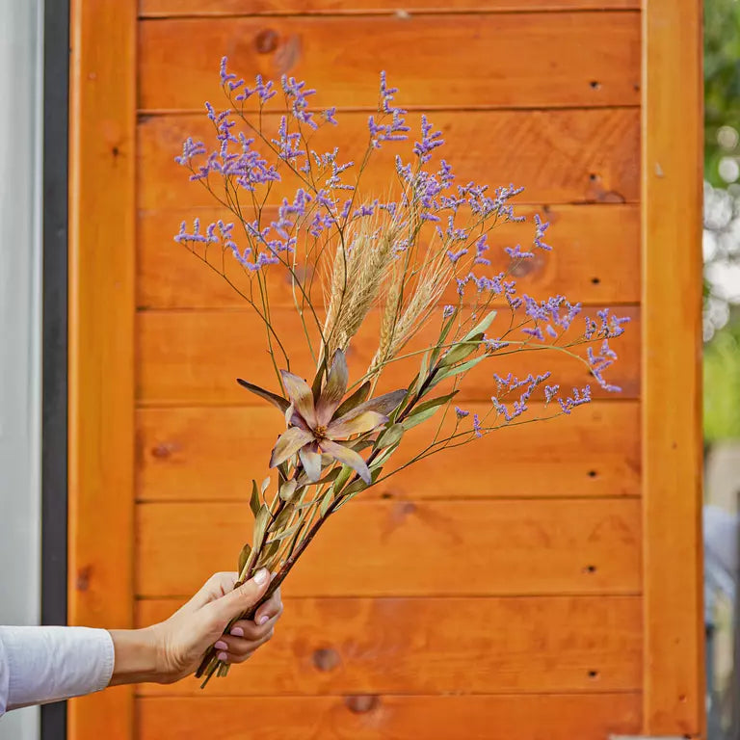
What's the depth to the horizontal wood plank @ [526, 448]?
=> 119.0 centimetres
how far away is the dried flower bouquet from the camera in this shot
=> 88.4 centimetres
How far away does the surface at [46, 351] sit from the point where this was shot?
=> 120.6 centimetres
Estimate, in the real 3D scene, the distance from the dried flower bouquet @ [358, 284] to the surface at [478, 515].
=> 38.9 centimetres
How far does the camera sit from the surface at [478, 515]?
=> 118.6 centimetres
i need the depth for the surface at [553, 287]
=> 119.4 centimetres
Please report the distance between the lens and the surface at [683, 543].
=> 118.5 centimetres
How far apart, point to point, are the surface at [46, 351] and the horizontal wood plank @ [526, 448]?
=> 50.8 centimetres
